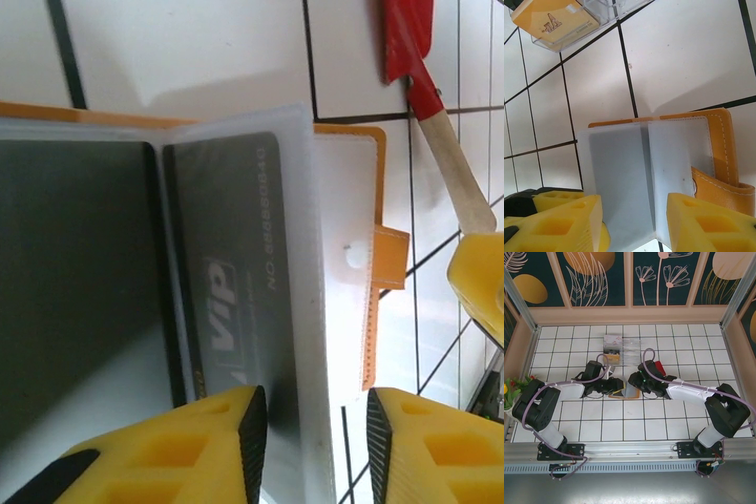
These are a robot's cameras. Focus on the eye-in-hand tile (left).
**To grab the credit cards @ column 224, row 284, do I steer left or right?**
Left.

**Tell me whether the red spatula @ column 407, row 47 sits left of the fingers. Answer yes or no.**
No.

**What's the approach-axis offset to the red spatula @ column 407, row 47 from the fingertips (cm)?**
18.5 cm.

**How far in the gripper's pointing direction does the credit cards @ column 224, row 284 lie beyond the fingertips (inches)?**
0.7 in.

